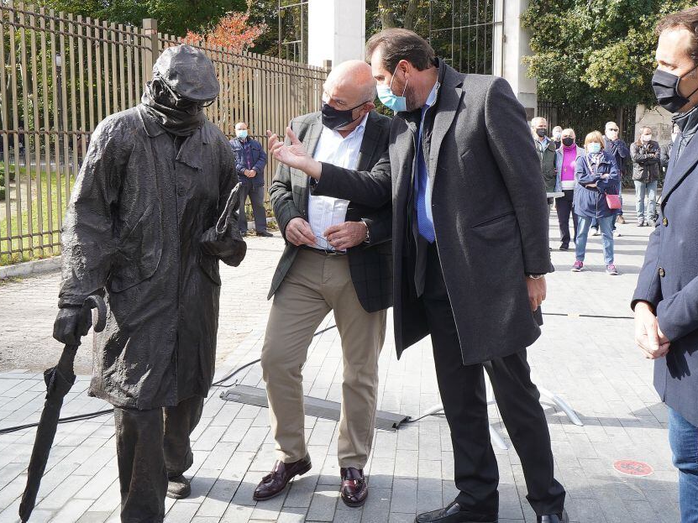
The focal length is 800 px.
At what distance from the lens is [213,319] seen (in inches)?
139

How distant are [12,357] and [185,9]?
31989 millimetres

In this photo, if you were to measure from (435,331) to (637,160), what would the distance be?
14664mm

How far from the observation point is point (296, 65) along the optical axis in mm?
15652

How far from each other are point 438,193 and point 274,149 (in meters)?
0.72

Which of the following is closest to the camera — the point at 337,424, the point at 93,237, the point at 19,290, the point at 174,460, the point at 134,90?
the point at 93,237

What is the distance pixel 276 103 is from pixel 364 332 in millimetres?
11814

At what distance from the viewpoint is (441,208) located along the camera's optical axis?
10.7ft

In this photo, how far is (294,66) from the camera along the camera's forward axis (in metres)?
15.6

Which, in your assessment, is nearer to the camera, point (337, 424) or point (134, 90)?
point (337, 424)

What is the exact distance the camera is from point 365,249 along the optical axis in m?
3.77

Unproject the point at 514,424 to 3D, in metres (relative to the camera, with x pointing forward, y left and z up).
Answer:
(3.31, -0.69, -0.68)

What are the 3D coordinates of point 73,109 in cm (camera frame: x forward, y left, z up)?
(1026, 350, 193)

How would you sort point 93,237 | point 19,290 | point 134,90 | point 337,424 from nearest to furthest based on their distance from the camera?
point 93,237
point 337,424
point 19,290
point 134,90

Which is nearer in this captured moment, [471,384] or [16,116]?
[471,384]

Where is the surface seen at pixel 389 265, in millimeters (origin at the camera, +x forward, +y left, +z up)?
(3847, -195, -20)

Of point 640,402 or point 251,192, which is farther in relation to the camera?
point 251,192

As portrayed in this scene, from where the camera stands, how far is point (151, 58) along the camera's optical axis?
37.8ft

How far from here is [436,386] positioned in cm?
555

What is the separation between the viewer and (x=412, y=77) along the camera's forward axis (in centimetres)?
337

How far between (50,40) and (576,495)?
8.59 meters

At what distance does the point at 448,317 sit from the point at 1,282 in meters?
7.28

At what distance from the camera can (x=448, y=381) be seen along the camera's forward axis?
3.48 meters
